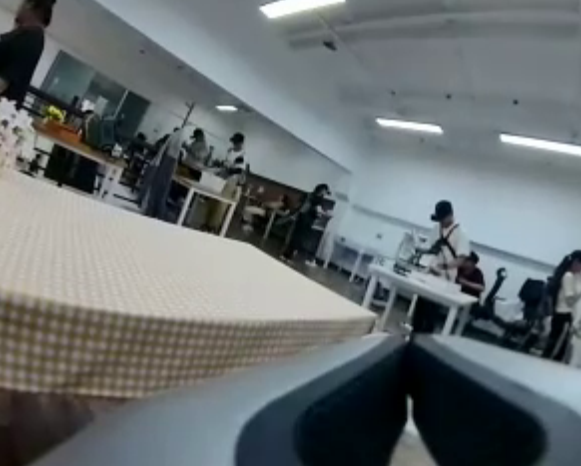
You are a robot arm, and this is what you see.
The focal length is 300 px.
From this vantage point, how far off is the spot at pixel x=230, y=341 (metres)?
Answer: 0.66
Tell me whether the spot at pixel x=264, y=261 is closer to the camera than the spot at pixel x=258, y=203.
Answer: Yes.
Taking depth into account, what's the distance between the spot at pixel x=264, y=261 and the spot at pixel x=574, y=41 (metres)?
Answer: 3.20
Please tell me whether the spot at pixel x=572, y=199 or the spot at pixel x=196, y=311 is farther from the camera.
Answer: spot at pixel x=572, y=199
